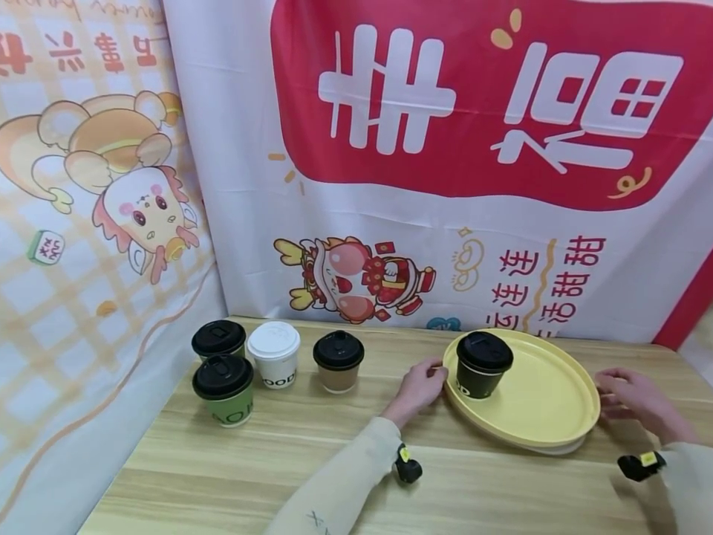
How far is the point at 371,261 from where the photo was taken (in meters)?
0.738

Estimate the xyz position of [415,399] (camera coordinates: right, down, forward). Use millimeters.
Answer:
(90, 225, 547)

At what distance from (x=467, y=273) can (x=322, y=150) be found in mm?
396

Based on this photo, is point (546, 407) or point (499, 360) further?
point (546, 407)

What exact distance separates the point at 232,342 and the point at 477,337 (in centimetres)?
41.9

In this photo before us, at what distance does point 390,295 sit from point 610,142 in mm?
490

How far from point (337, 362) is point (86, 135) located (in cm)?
50.3

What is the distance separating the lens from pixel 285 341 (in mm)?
621

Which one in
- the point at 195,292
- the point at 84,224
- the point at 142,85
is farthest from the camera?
the point at 195,292

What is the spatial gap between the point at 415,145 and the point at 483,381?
1.477 ft

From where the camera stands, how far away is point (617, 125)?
539 mm

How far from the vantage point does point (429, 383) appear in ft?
1.917

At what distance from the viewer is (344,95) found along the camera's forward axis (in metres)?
0.576

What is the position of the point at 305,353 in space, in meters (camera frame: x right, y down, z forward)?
(-0.107, 0.199, 0.745)

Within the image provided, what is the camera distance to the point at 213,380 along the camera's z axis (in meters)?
0.541

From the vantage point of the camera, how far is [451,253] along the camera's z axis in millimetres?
711

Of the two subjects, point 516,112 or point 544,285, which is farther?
point 544,285

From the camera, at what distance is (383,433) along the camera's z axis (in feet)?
1.654

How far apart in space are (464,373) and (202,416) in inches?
17.99

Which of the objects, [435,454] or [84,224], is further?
[435,454]

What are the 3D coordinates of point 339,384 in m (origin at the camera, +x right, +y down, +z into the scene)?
(-0.032, 0.241, 0.665)

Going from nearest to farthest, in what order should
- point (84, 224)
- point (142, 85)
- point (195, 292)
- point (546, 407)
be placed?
point (84, 224) < point (142, 85) < point (546, 407) < point (195, 292)

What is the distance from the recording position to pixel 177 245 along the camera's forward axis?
623 millimetres
